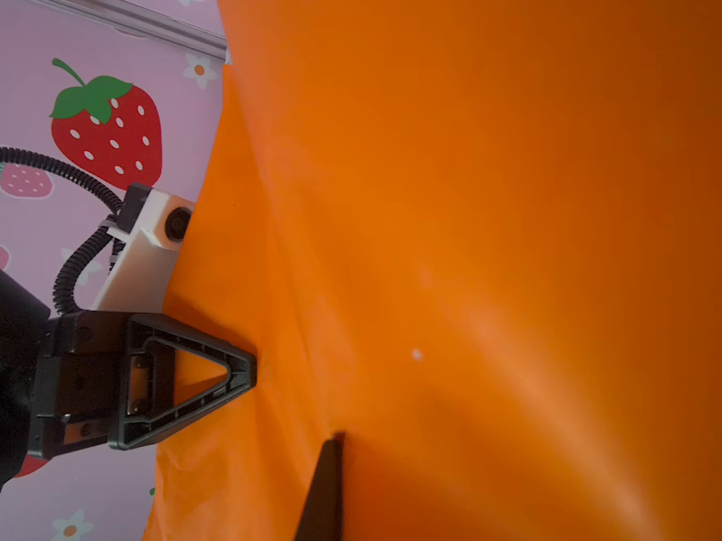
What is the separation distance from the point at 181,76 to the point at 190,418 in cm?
68.9

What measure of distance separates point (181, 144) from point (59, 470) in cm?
58.1

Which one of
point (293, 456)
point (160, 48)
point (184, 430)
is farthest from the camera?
point (160, 48)

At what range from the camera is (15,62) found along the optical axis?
53.2 cm

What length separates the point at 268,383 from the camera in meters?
0.162

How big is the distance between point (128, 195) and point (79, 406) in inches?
4.43

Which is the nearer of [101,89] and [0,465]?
[0,465]

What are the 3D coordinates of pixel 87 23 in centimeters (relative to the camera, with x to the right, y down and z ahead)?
(-46.7, -39.6, 57.5)

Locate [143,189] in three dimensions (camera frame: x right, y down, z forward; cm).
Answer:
(-13.0, -4.5, 20.7)

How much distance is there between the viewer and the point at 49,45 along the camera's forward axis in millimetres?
551

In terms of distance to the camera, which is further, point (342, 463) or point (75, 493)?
point (75, 493)

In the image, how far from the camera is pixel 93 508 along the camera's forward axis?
63.7 centimetres

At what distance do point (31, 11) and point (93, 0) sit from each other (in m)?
0.093

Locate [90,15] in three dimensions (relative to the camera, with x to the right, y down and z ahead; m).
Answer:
(-0.457, -0.403, 0.568)

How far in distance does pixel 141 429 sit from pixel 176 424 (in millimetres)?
27

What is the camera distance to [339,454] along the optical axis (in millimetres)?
86

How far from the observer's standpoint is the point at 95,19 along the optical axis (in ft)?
1.893

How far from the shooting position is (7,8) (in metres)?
0.521

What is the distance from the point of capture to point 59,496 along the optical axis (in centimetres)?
60.7

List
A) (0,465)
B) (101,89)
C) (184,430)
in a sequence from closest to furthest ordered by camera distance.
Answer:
(184,430)
(0,465)
(101,89)

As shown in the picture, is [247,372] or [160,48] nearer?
[247,372]

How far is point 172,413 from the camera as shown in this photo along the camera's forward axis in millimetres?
179

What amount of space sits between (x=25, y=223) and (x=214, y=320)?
1.982ft
